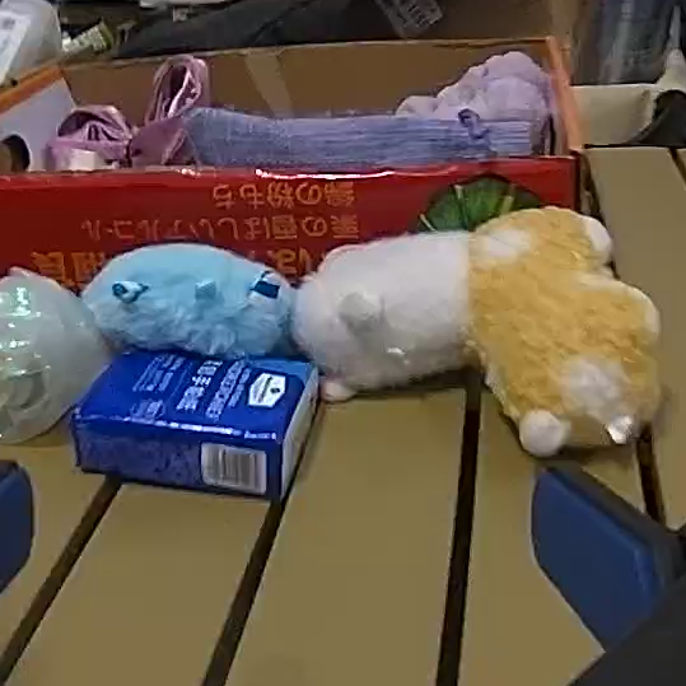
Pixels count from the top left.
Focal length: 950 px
Camera's view: is rightward or leftward the way to push the blue plush at (168,297) so it ends up touching the yellow plush at (564,336)?
Rightward.

Pushing the blue plush at (168,297) in a straight line until it touches the yellow plush at (564,336): which way does the blue plush at (168,297) travel in the camera's view, left or right?
Right.

